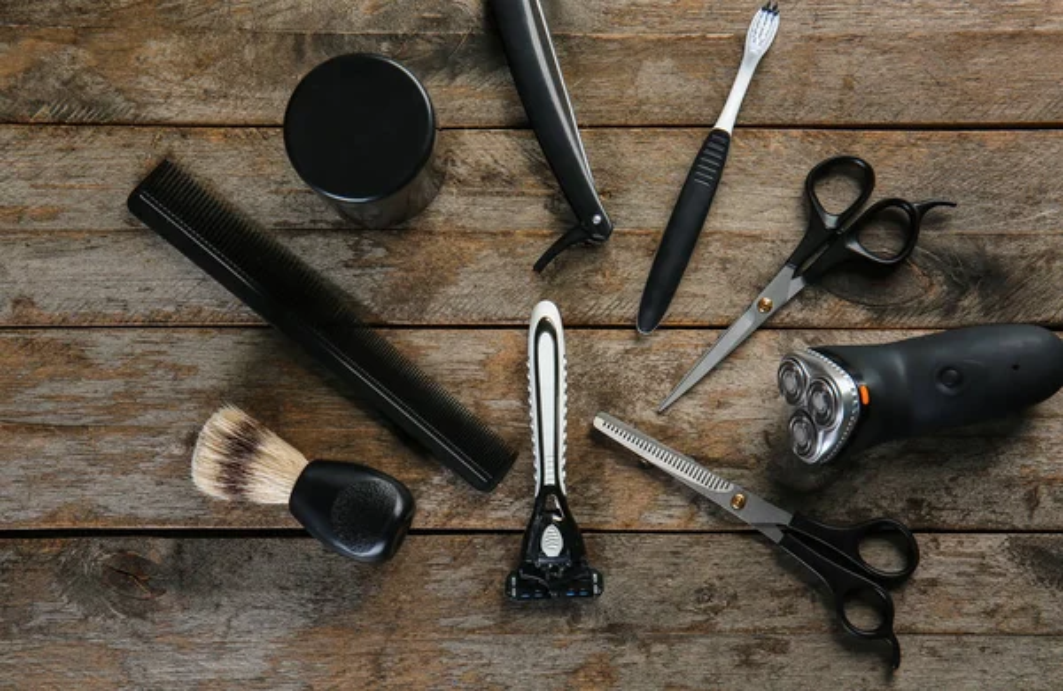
Width of the black round jar please. Tell me briefly.
Answer:
Approximately 68 millimetres.
How far are the shaving brush at 303,486 and the black comb at 319,321 from each other? Tell me briefly.
Answer:
Around 83 millimetres, point to point.
how long the black scissors at 796,534 is? Answer in a sentence.
Answer:
It measures roughly 164 millimetres.
Tell me the width of the black comb in the real world. Tell me briefly.
Answer:
Looks like 32 millimetres.
The shaving brush, the black comb: bigger? Tell me briefly.
Answer:
The black comb, I'd say.
what depth is the black comb at
Tell me briefly.
Answer:
757 millimetres, roughly.
